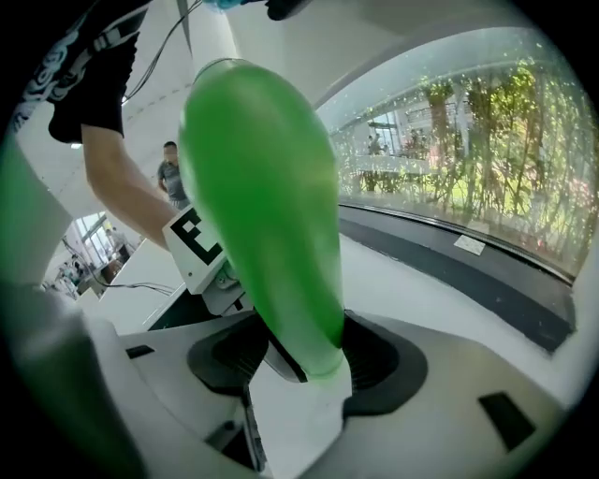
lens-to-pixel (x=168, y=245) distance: 95 mm
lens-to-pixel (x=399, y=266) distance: 209 mm
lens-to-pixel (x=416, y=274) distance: 180 mm
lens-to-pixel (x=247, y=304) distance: 121 mm
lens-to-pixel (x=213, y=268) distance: 104 mm
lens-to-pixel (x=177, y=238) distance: 99 mm
